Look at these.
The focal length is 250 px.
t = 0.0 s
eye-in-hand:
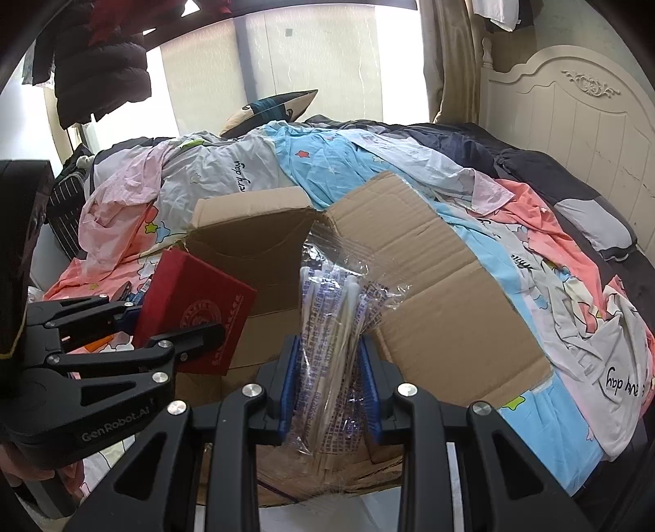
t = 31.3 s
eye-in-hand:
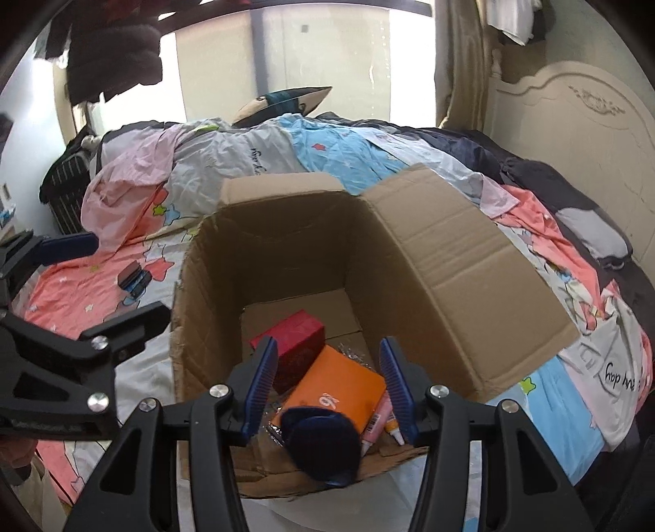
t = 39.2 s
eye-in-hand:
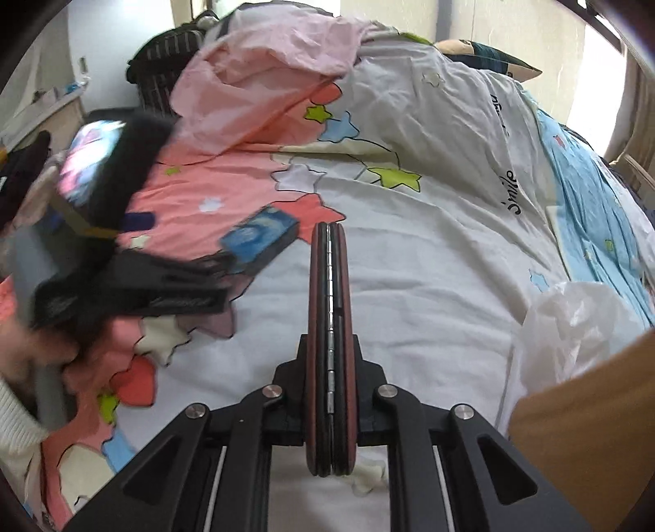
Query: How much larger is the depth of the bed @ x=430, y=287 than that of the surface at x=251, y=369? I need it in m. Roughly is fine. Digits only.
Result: 0.04
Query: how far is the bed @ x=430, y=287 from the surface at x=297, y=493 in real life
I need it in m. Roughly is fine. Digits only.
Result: 0.18
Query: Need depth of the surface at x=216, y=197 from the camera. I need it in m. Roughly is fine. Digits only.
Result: 0.27
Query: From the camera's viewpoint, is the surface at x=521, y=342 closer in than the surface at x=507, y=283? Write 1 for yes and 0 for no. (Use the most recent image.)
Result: 1
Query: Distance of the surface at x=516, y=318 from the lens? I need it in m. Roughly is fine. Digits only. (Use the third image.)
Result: 0.17
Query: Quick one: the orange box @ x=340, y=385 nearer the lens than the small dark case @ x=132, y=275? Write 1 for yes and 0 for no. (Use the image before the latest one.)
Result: 1
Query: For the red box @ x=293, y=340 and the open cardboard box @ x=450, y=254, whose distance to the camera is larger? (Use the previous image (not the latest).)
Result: red box
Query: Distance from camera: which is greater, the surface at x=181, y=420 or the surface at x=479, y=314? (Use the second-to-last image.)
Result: surface at x=479, y=314
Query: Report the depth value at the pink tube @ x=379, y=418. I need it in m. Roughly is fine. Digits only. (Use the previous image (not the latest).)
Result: 0.21
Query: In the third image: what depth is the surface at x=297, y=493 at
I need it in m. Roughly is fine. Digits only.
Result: 0.11
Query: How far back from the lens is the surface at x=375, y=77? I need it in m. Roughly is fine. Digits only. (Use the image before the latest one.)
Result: 1.03
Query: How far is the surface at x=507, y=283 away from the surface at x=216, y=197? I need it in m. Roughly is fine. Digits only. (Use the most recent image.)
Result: 0.33
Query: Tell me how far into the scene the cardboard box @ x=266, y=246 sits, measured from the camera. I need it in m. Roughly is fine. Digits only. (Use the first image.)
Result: 0.28
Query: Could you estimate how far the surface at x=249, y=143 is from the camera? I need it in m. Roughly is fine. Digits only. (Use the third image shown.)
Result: 0.34
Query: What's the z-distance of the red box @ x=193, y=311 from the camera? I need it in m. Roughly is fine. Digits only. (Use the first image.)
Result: 0.13
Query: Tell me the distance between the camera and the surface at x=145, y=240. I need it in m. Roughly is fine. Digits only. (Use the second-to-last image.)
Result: 0.51
